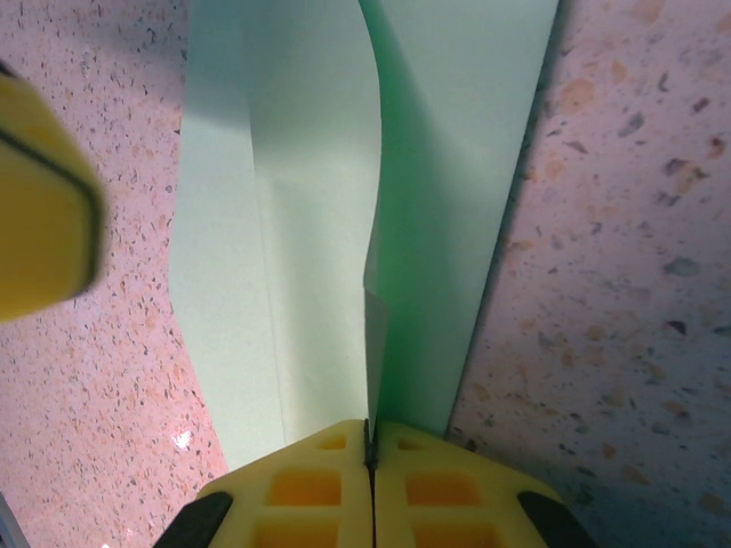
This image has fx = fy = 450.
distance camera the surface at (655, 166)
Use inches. 2.4 inches
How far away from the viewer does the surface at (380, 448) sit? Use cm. 7.6 centimetres
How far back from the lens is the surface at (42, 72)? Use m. 0.180 metres
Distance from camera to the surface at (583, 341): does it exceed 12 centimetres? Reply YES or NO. NO
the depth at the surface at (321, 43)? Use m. 0.093 metres
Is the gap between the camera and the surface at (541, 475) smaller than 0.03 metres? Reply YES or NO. NO
